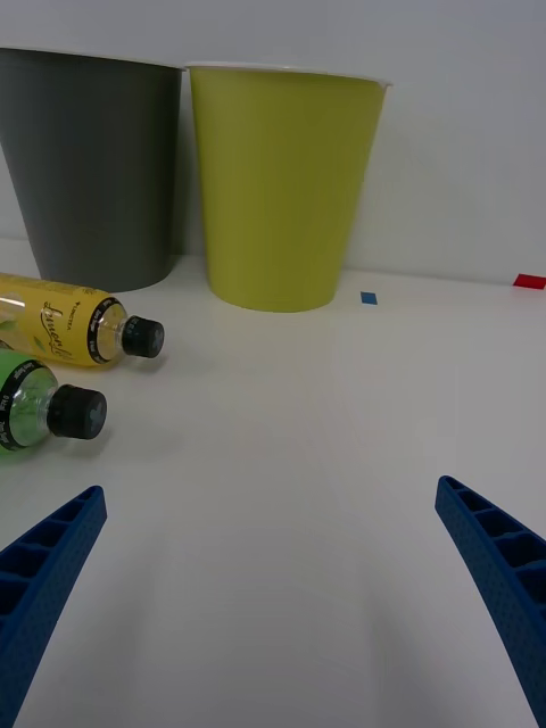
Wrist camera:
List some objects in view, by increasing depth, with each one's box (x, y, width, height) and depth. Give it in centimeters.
- green plastic bottle: [0, 349, 107, 103]; 25.8 cm
- yellow plastic bottle: [0, 274, 164, 92]; 33.7 cm
- yellow-green bin: [189, 64, 199, 248]; 40.4 cm
- dark gray bin: [0, 49, 182, 242]; 41.5 cm

